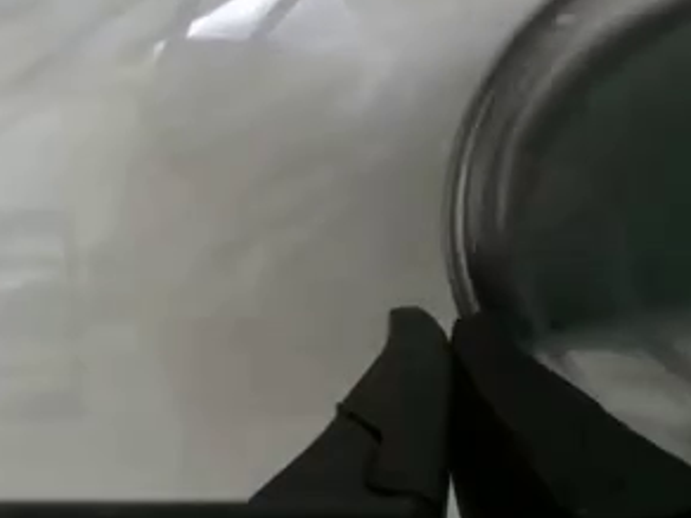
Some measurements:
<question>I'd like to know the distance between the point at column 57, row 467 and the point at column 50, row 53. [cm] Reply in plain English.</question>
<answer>The vector from the point at column 57, row 467 to the point at column 50, row 53 has a length of 6.7 cm.</answer>
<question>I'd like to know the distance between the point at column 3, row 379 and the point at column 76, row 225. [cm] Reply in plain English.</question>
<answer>The vector from the point at column 3, row 379 to the point at column 76, row 225 has a length of 2.8 cm.</answer>
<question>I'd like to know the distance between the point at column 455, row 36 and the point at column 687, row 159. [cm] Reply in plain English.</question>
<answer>The vector from the point at column 455, row 36 to the point at column 687, row 159 has a length of 4.6 cm.</answer>
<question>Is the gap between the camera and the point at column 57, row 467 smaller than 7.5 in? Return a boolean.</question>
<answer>True</answer>
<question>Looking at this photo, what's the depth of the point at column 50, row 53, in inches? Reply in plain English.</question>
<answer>From the viewpoint of this photo, the point at column 50, row 53 is 4.6 in away.</answer>
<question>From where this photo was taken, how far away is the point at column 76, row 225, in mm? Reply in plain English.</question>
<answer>The camera sees the point at column 76, row 225 at a depth of 123 mm.</answer>
